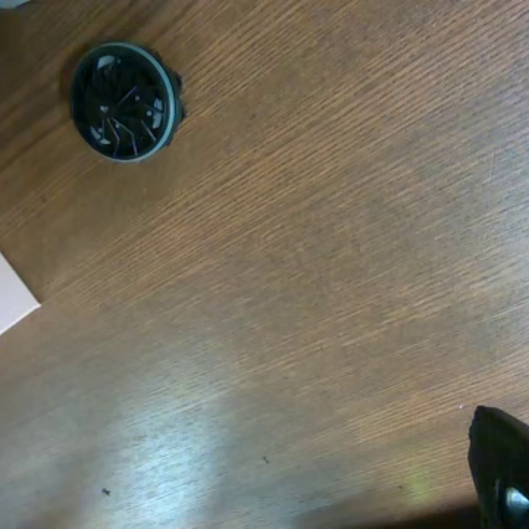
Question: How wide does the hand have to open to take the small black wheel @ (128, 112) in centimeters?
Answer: 5 cm

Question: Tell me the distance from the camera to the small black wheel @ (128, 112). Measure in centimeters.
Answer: 22 cm

